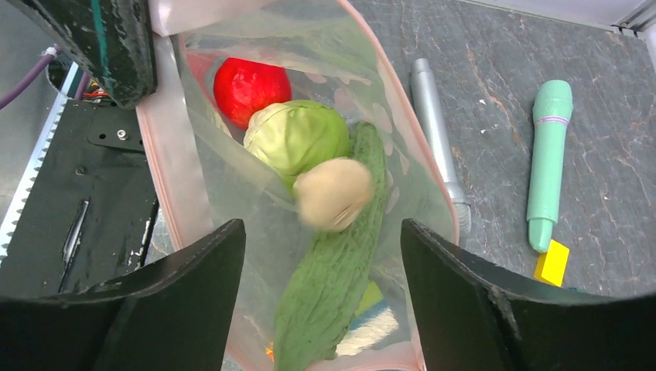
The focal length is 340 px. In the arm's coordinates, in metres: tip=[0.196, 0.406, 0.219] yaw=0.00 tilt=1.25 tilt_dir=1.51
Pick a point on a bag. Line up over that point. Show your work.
Bag: at (215, 22)
Spot straight below the gripper: (286, 273)
Error right in the image ≈ -0.043 m
Error up in the image ≈ 0.041 m
Image right, in the arm's axes = (cos(yaw), sin(yaw)) = (cos(0.00), sin(0.00)) = (1.000, 0.000)
Image up, in the arm's axes = (-sin(yaw), cos(yaw)) = (0.000, 1.000)
Move = error right · image right + error up · image up = -0.043 · (1.000, 0.000) + 0.041 · (0.000, 1.000) = (-0.043, 0.041) m
New position = tip + move = (0.196, 0.406) + (-0.043, 0.041) = (0.153, 0.447) m
Distance to move = √((-0.043)² + 0.041²) = 0.059 m
Lined up before the move (within 0.02 m)? 0.059 ≥ 0.02, so no
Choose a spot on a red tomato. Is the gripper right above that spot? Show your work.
Red tomato: at (251, 83)
Spot straight below the gripper: (286, 273)
Error right in the image ≈ -0.046 m
Error up in the image ≈ 0.163 m
Image right, in the arm's axes = (cos(yaw), sin(yaw)) = (cos(0.00), sin(0.00)) = (1.000, 0.000)
Image up, in the arm's axes = (-sin(yaw), cos(yaw)) = (0.000, 1.000)
Move = error right · image right + error up · image up = -0.046 · (1.000, 0.000) + 0.163 · (0.000, 1.000) = (-0.046, 0.163) m
New position = tip + move = (0.196, 0.406) + (-0.046, 0.163) = (0.150, 0.569) m
Distance to move = √((-0.046)² + 0.163²) = 0.169 m
Lined up (within 0.02 m)? 0.169 ≥ 0.02, so no
